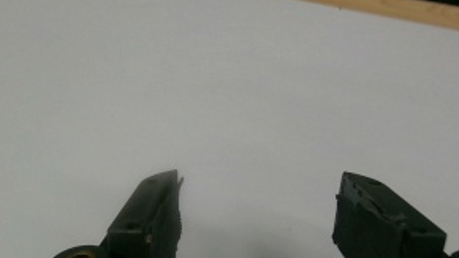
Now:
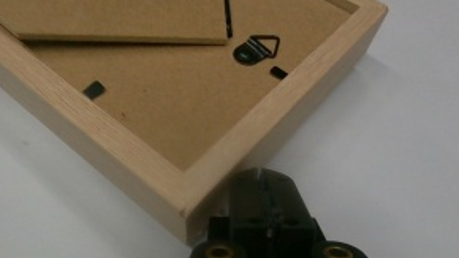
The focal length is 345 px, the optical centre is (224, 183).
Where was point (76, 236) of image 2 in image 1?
out of view
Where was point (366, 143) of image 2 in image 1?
[11, 158]
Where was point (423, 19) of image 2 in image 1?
[76, 60]
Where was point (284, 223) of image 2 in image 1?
on the gripper
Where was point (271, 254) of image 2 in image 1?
moved
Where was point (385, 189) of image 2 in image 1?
[19, 184]
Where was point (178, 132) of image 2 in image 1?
out of view
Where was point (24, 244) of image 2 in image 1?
out of view
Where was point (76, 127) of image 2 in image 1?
out of view
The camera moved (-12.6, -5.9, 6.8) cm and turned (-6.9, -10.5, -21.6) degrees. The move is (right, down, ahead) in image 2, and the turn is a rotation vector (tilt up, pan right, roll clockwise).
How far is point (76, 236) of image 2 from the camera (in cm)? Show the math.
Same point in image 1: out of view, so can't triangulate
Estimated depth ≈ 11.2 cm
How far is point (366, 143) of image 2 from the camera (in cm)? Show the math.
Same point in image 1: (11, 158)
Lens distortion: small
With the camera's turn undone = (11, 158) rotated by (6.9, 10.5, 21.6) degrees = (114, 59)
Shift in x = 114 - 366 = -252 px
Pixels from centre = 114 - 224 = -110 px
Depth = (focal length * move right - pixels from centre * move ahead) / shift = (345 * (-12.6) - (-110) * 6.8) / (-252) = (-4347 - (-748)) / (-252) = -3599 / (-252) = 14.3 cm
